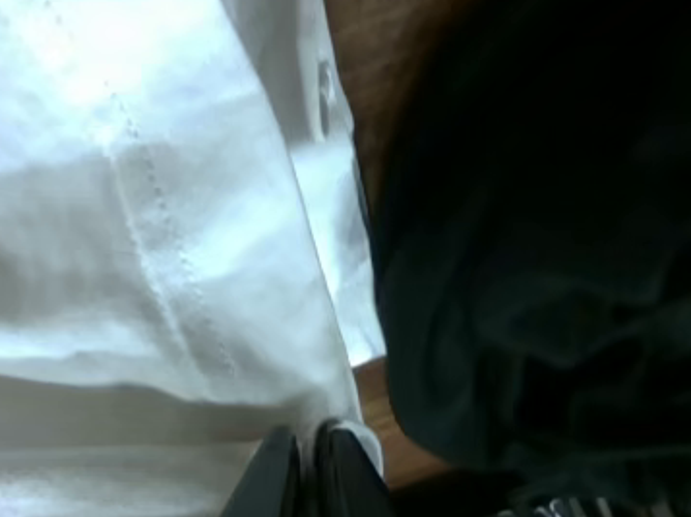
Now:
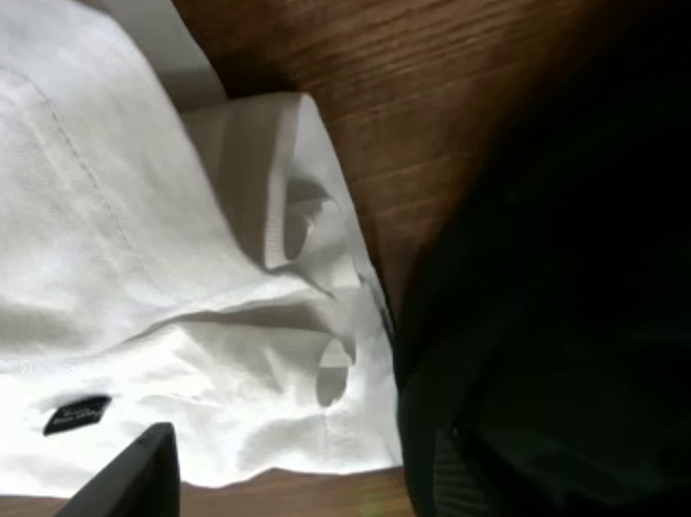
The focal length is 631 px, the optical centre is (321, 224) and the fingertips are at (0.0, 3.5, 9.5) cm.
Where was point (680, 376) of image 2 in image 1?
[683, 183]
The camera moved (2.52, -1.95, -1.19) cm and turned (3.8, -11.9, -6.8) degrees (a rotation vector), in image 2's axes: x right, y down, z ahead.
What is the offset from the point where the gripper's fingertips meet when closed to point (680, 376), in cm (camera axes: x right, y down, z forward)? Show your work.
Same point in image 1: (683, 183)
Lens distortion: small
With the camera's turn undone = (683, 183) rotated by (-3.8, 11.9, 6.8) degrees = (884, 281)
Shift in x = 884 - 680 = 204 px
Pixels from centre = 884 - 321 = 563 px
Depth = (focal length * move right - pixels from centre * move ahead) / shift = (631 * 2.52 - 563 * (-1.19)) / 204 = (1590.12 - (-669.97)) / 204 = 2260.09 / 204 = 11.1 cm
Right of the camera = (x - centre x) * depth / focal length = (680 - 321) * 11.1 / 631 = 6.3 cm
Down from the camera = (y - centre y) * depth / focal length = (376 - 224) * 11.1 / 631 = 2.7 cm
From the fingertips = (right, down, depth) - fingertips = (6.3, 2.7, 11.1) - (0.0, 3.5, 9.5) = (6.3, -0.8, 1.6) cm
Would closing now pinch that exact spot? no
